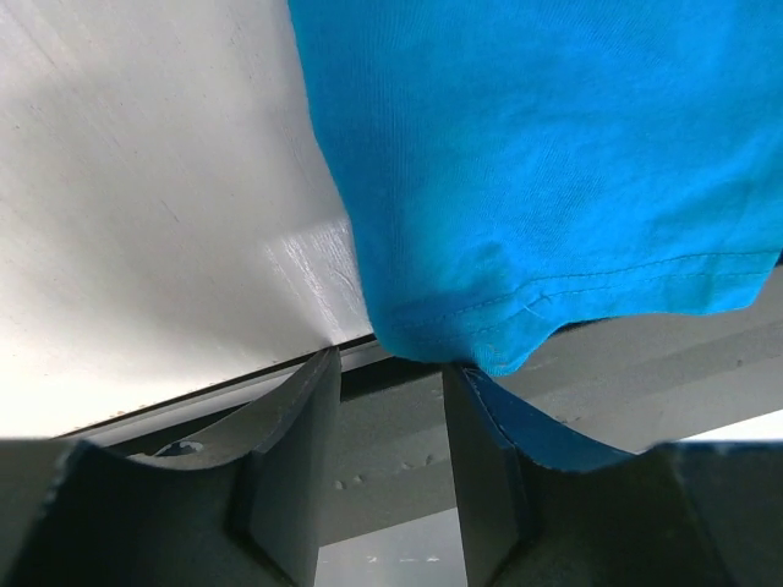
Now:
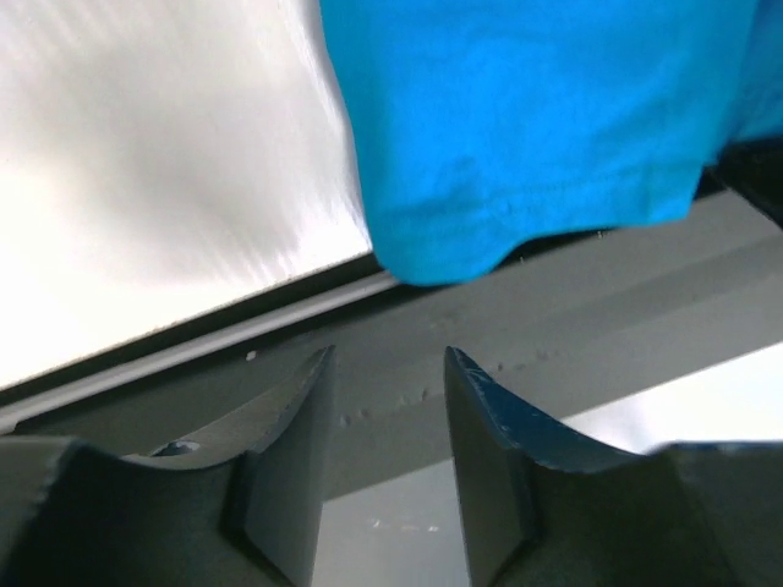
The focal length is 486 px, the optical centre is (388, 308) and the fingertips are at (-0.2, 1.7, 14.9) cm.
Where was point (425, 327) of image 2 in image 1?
[431, 399]
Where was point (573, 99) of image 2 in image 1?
[631, 183]
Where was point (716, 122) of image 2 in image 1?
out of view
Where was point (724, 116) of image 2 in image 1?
out of view
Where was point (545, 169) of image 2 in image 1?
[587, 255]
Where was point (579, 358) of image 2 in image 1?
[603, 421]
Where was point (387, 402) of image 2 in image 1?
[386, 468]
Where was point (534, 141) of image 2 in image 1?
[579, 228]
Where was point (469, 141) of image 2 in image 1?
[497, 226]
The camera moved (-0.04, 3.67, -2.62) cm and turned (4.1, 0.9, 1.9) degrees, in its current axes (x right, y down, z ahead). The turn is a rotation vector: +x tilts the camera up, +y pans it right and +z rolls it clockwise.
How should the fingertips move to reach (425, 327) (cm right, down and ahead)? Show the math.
In image 1: (431, 399)
Lens distortion: small
With the camera's turn undone = (431, 399) rotated by (-4.1, -0.9, -1.9) degrees = (428, 434)
Disparity in y = 434 - 327 = 107 px
Pixels from centre = 434 - 308 = 126 px
Depth = (focal length × move down - pixels from centre × move ahead) / disparity = (486 × 3.67 - 126 × (-2.62)) / 107 = (1783.62 - (-330.12)) / 107 = 2113.74 / 107 = 19.8 cm
Right of the camera = (x - centre x) × depth / focal length = (425 - 388) × 19.8 / 486 = 1.5 cm
Down from the camera = (y - centre y) × depth / focal length = (327 - 308) × 19.8 / 486 = 0.8 cm
Offset = (right, down, depth) - fingertips = (1.5, 0.8, 19.8) - (-0.2, 1.7, 14.9) = (1.7, -0.9, 4.9) cm
Between the fingers? no
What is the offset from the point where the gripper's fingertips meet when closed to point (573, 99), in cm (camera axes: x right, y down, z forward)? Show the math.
In image 1: (631, 183)
Lens distortion: small
With the camera's turn undone = (631, 183) rotated by (-4.1, -0.9, -1.9) degrees = (614, 213)
Disparity in y = 213 - 99 = 114 px
Pixels from centre = 213 - 308 = -95 px
Depth = (focal length × move down - pixels from centre × move ahead) / disparity = (486 × 3.67 - (-95) × (-2.62)) / 114 = (1783.62 - 248.9) / 114 = 1534.72 / 114 = 13.5 cm
Right of the camera ≈ 5.2 cm
Down from the camera ≈ -5.9 cm
Offset = (right, down, depth) - fingertips = (5.2, -5.9, 13.5) - (-0.2, 1.7, 14.9) = (5.4, -7.6, -1.4) cm
Between the fingers? no
